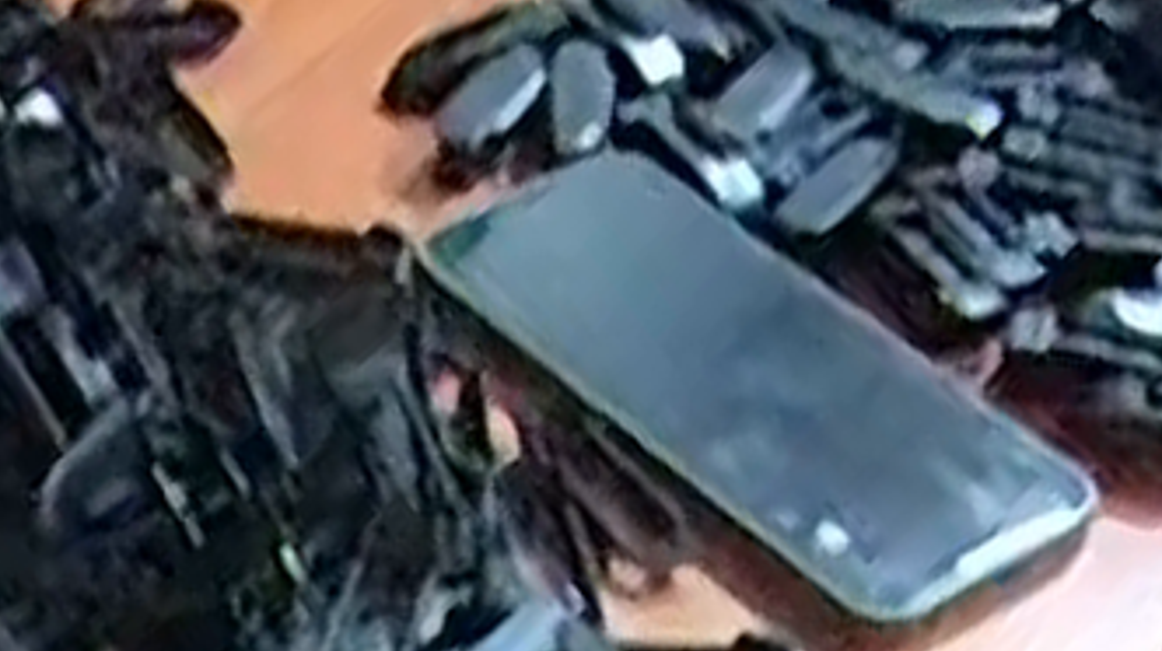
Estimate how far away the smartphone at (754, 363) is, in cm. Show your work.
Edges: (484, 206), (1013, 579)
Actual size parallel to the image plane ≈ 15.2 cm
Size in pixels = √((1013 - 484)² + (579 - 206)²) = 647 px
Focal length ≈ 2480 px
Distance = focal length · actual size / size in pixels = 2480 · 15.2 / 647 = 58.3 cm
